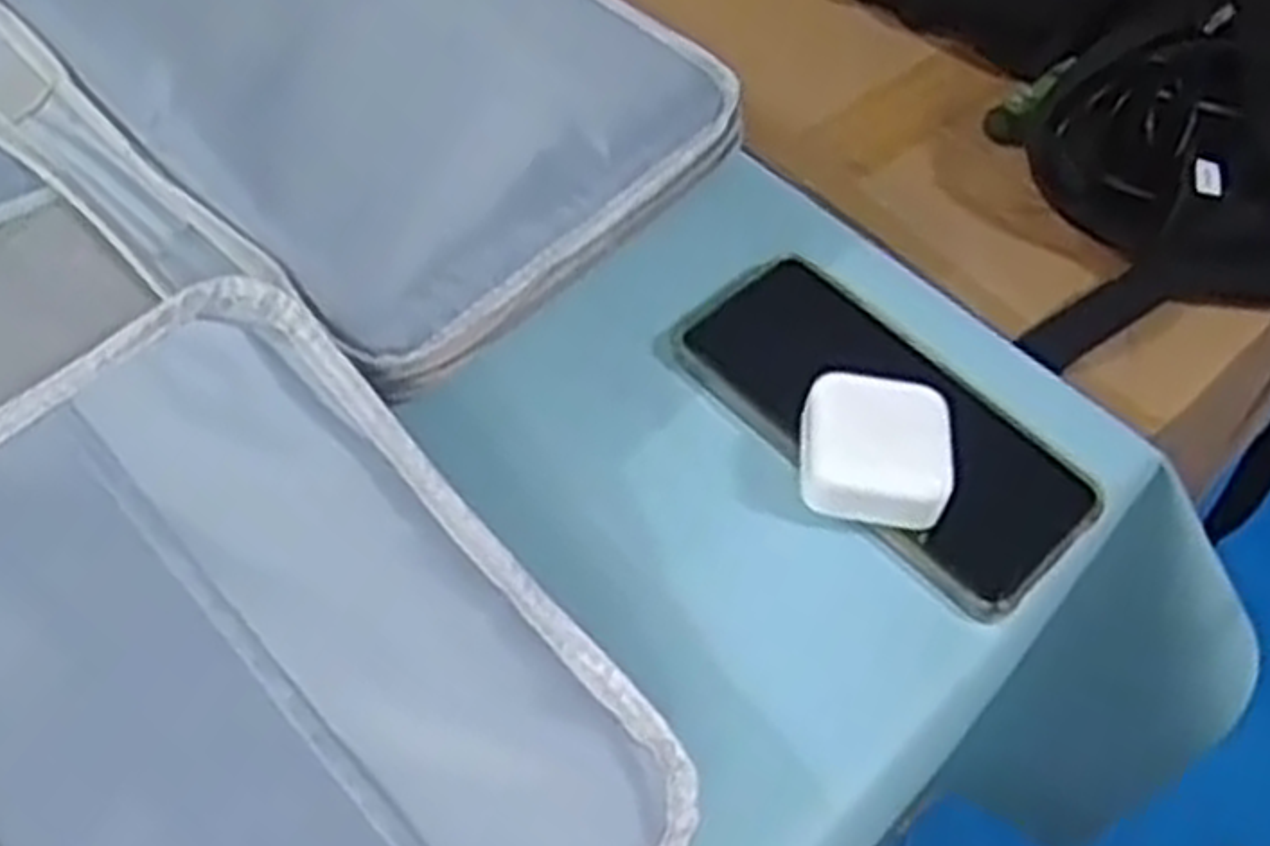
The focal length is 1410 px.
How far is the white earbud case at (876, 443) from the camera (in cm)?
53.1
